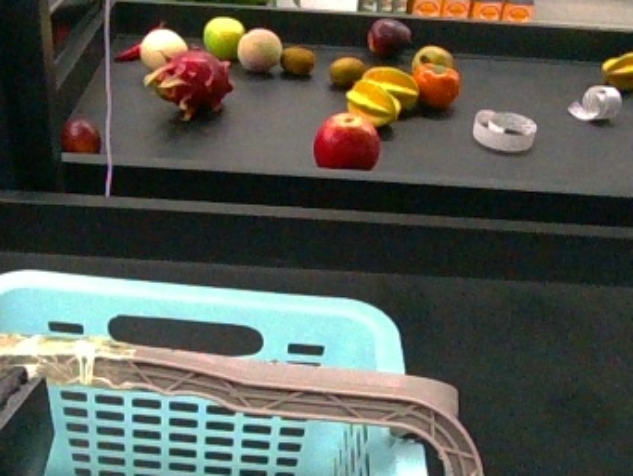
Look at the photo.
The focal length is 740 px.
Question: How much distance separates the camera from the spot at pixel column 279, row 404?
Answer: That's 27.6 centimeters.

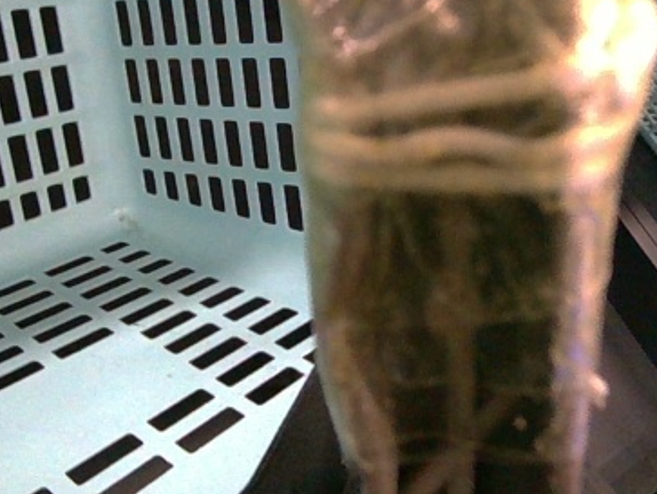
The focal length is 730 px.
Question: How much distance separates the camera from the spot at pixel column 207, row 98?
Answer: That's 30.7 centimeters.

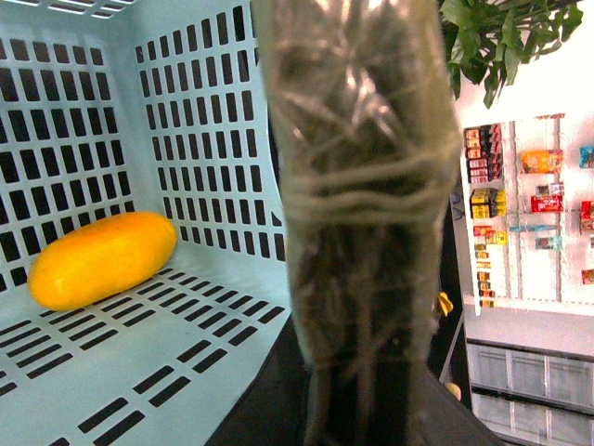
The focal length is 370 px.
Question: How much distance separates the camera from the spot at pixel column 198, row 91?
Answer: That's 28.7 centimeters.

